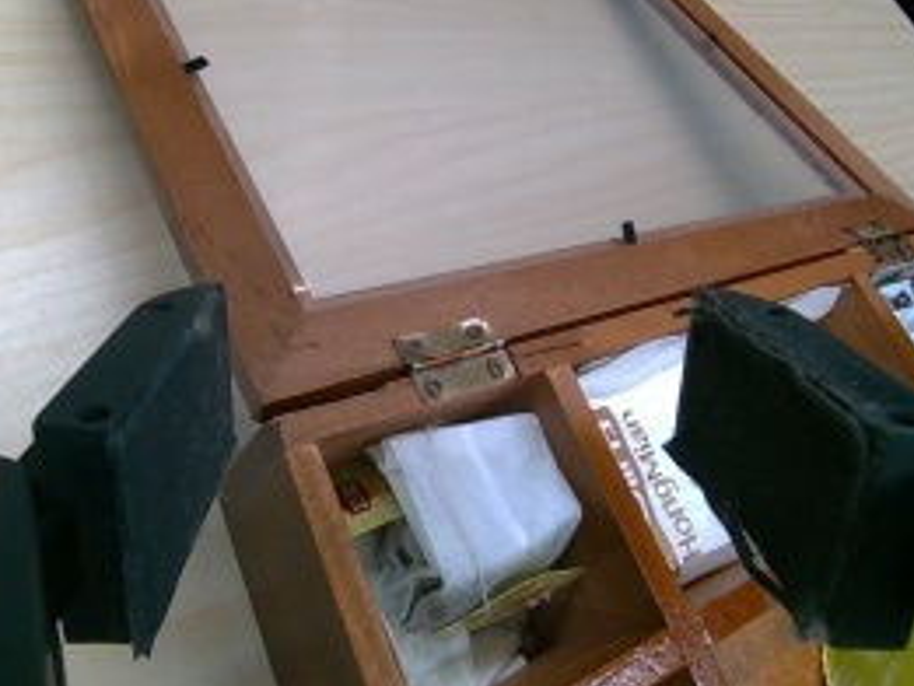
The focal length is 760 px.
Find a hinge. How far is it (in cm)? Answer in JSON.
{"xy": [453, 355], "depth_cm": 15.9}
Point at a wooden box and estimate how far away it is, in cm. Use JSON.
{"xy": [471, 50], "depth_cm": 29.3}
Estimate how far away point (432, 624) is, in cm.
14.5
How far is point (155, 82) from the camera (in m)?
0.19
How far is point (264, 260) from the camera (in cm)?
16.1
